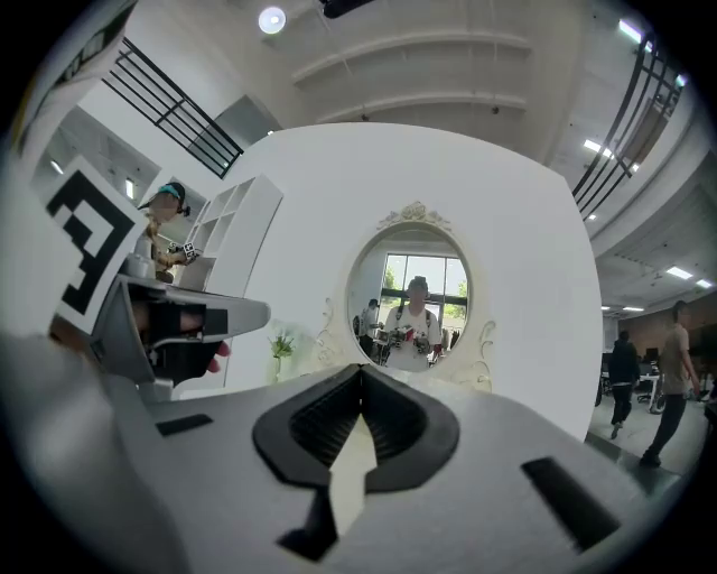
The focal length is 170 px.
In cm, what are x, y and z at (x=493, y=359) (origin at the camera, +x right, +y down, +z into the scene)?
(40.9, 24.0, 41.8)

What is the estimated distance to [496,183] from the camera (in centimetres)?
59.4

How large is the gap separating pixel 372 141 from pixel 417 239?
2.948 ft

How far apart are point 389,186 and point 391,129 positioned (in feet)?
2.313

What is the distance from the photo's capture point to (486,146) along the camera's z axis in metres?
0.680

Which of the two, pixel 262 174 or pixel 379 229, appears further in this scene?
pixel 262 174

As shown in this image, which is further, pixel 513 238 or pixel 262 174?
pixel 262 174

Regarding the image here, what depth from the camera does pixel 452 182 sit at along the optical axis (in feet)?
2.186

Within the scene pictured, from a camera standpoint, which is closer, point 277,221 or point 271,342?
point 271,342

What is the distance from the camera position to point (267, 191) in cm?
102.4

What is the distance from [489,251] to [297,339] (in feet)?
2.559

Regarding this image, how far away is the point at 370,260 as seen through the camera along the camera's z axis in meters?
0.707

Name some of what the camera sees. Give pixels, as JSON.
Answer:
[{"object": "mirror", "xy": [416, 293]}]

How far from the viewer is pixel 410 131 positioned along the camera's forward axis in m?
0.916

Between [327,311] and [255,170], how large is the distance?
6.974 ft

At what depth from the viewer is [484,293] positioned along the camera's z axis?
1.592 feet

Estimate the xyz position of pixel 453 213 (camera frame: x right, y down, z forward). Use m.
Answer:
(0.373, -0.281, 0.612)

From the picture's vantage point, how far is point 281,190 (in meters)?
1.185
